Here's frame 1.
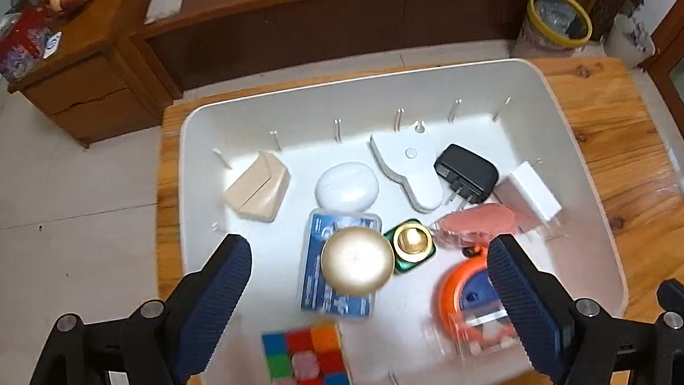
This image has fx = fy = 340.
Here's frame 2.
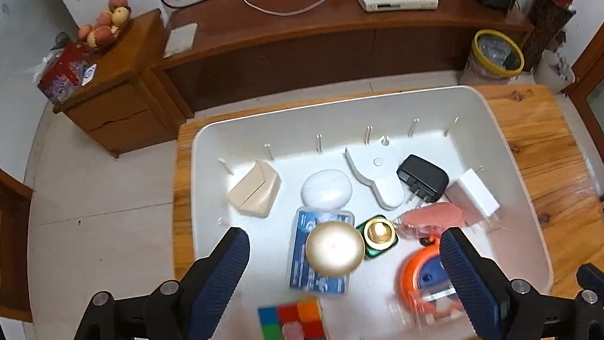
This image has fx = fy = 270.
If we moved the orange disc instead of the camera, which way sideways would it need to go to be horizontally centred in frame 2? left
